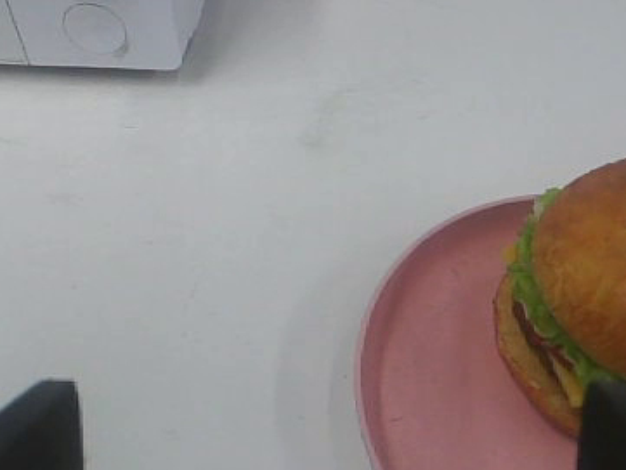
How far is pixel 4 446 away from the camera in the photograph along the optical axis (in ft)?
0.312

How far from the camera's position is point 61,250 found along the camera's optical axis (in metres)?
0.452

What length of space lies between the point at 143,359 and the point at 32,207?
0.398ft

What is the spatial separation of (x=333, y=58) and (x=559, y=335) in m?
0.277

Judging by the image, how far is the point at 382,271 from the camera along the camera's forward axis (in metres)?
0.437

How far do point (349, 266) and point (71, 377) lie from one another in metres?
0.143

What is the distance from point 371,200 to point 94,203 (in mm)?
150

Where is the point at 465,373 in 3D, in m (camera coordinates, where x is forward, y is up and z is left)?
(0.389, -0.062, -0.069)

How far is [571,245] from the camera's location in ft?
1.074

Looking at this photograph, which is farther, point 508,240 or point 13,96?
point 13,96

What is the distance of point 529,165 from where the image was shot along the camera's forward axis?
0.483 metres

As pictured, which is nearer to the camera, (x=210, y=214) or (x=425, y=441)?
(x=425, y=441)

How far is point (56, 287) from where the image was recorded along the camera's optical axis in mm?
436

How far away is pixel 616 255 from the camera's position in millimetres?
314

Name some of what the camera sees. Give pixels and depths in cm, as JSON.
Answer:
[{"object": "round pink plate", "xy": [474, 439], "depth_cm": 36.9}]

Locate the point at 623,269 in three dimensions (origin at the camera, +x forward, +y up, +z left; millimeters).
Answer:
(311, -12, -112)

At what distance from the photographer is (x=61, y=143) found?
50.3 cm

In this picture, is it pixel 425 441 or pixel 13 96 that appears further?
pixel 13 96
